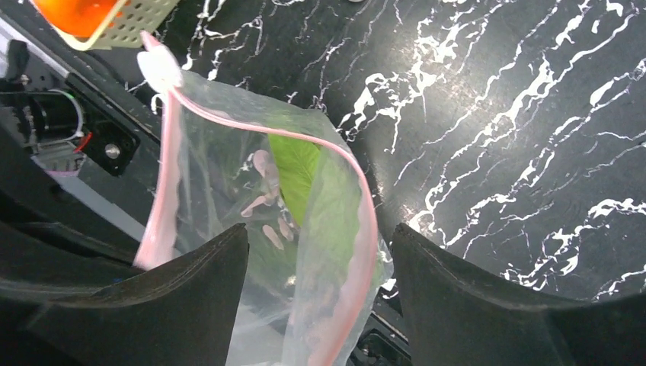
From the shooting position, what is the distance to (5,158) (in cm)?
10.8

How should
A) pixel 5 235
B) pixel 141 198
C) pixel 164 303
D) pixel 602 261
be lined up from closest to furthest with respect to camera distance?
pixel 164 303
pixel 5 235
pixel 602 261
pixel 141 198

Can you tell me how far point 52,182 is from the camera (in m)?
0.124

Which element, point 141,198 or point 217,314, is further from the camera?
point 141,198

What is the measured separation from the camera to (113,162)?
454 mm

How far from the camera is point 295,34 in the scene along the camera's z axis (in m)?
0.367

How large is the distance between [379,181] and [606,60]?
254mm

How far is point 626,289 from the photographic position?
1.253 ft

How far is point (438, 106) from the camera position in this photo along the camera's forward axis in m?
0.362

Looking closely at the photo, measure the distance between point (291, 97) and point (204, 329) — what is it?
32.8cm

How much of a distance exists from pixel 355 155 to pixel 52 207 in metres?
0.311

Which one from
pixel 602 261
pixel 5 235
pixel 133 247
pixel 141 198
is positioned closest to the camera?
pixel 5 235

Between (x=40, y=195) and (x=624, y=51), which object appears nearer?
(x=40, y=195)

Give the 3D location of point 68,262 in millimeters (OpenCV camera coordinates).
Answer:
(-89, 27, 115)

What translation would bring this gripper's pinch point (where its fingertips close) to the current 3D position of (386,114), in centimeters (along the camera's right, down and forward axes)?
(7.3, -10.0, 22.5)

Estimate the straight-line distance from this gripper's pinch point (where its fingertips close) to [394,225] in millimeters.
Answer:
277

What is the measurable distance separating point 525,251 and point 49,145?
25.01 inches

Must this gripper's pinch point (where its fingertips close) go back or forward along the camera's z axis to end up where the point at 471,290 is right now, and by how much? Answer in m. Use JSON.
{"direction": "back", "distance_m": 0.073}

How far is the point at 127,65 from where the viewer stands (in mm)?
414

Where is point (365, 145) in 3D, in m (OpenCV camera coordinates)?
(0.049, -0.048, 0.389)

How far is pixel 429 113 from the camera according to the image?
36.6 centimetres

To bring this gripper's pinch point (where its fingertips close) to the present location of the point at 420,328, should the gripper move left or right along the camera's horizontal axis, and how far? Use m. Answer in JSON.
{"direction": "right", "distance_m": 0.033}

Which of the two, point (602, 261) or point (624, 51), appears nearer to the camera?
point (624, 51)

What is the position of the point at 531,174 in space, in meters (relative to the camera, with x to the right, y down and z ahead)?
(0.231, -0.014, 0.365)

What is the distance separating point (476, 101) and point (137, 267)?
0.349 m

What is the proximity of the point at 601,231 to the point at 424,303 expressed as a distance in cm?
38.9

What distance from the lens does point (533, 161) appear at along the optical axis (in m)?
0.361
